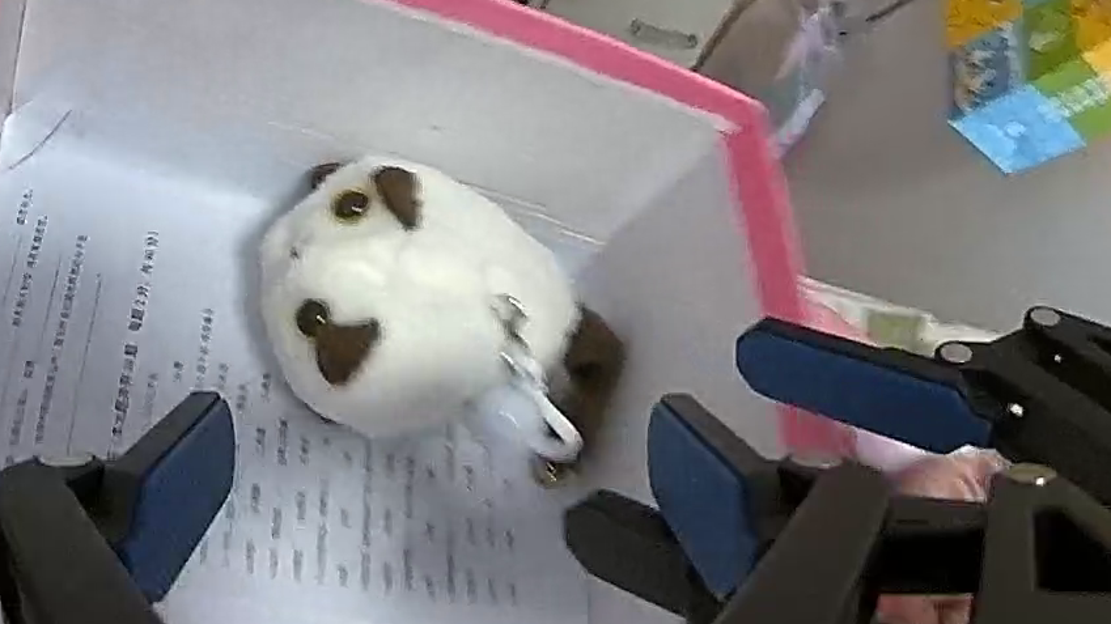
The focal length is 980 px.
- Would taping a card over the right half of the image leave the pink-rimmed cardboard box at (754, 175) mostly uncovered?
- No.
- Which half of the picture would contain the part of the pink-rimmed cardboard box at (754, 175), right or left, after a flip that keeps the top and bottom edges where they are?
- Left.
